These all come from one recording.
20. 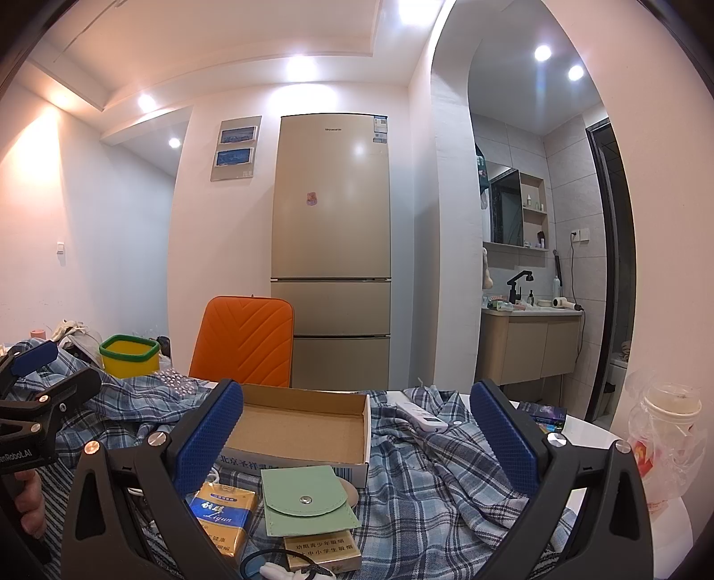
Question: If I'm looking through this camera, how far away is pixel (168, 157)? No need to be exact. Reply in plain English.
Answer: That's 8 ft.

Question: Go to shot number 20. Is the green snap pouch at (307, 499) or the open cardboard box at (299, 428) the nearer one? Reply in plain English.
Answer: The green snap pouch is closest.

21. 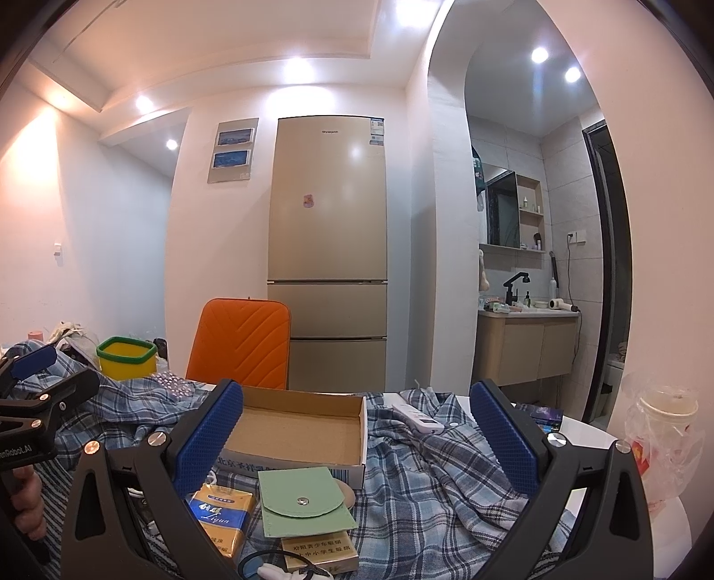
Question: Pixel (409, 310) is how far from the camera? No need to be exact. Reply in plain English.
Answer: Pixel (409, 310) sits about 6 ft away.

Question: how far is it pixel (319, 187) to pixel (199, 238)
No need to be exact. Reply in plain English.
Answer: About 3 ft apart.

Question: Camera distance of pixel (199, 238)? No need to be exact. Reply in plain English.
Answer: 5 ft, roughly.

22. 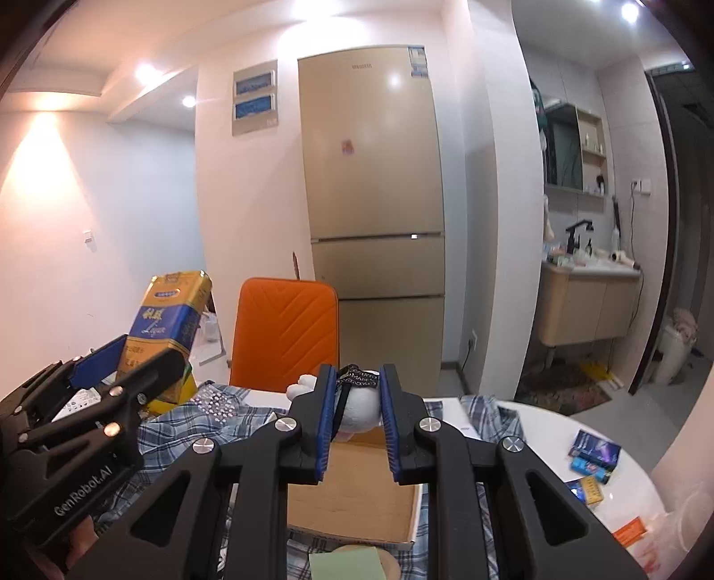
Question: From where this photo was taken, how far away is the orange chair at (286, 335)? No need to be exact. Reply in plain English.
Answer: 2 ft, roughly.

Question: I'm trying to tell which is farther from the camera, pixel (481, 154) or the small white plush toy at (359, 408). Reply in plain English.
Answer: I think pixel (481, 154).

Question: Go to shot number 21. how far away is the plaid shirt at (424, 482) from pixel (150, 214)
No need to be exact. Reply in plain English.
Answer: About 12 ft, straight-line.

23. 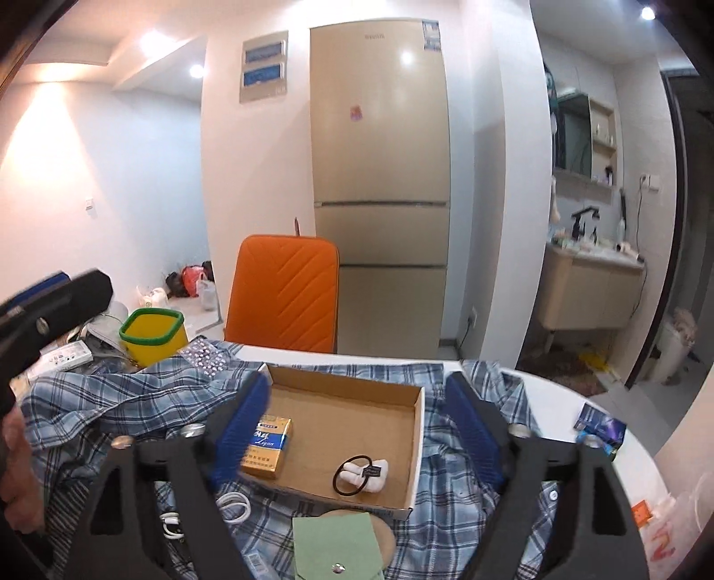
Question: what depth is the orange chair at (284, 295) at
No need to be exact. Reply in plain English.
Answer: I'd estimate 2 ft.

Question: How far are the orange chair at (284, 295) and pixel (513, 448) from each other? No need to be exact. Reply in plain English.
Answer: Close to 2 ft.

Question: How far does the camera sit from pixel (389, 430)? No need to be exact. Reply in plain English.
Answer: It's roughly 1 ft from the lens.

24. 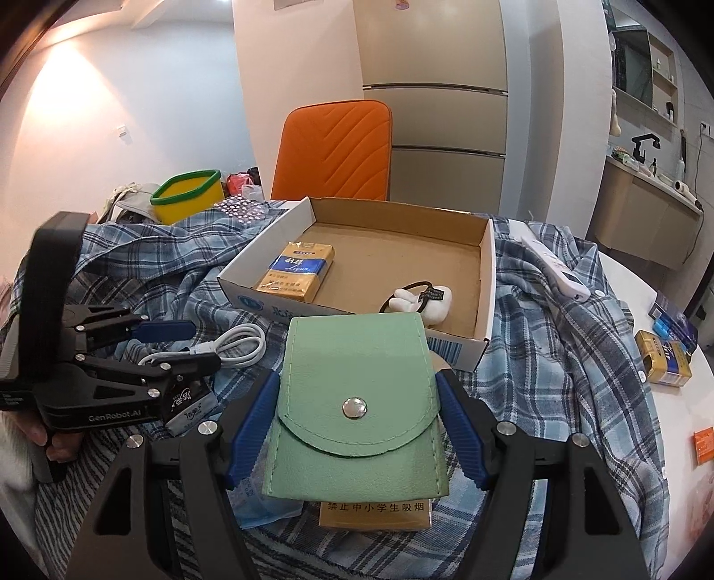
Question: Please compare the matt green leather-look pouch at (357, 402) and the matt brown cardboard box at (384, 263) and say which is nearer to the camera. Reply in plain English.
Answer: The matt green leather-look pouch is closest.

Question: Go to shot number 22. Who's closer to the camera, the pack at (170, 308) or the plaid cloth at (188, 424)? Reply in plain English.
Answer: Pretty sure it's the pack.

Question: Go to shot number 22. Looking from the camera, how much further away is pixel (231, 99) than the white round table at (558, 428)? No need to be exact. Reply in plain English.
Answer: Just about 3 ft.

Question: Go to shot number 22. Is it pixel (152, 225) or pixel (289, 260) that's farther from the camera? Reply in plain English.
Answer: Pixel (152, 225) is further.

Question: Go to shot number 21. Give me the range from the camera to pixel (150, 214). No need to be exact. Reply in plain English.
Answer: Close to 9 ft.

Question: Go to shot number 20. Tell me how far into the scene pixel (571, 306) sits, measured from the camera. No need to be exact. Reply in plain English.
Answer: Around 5 ft.

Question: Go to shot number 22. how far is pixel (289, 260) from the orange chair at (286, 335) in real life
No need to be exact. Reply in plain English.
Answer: It's about 3 ft.

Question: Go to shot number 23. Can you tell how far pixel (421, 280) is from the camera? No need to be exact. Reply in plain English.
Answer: The camera is 3 ft from pixel (421, 280).

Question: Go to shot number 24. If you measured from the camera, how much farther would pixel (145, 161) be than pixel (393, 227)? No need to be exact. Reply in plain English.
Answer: Pixel (145, 161) sits 5 ft further back.

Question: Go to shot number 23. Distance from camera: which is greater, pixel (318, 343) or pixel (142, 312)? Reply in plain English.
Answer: pixel (318, 343)

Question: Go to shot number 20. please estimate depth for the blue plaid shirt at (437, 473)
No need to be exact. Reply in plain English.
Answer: It's 1 ft away.

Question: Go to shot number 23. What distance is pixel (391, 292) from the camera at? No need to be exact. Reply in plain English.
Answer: 4 ft, roughly.

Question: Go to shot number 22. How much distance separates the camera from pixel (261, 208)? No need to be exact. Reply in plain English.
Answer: Roughly 5 ft from the viewpoint.

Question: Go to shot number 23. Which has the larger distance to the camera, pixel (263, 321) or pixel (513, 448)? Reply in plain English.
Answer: Pixel (263, 321) is the farther one.

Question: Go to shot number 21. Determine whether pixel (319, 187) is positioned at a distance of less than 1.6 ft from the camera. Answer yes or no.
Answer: no

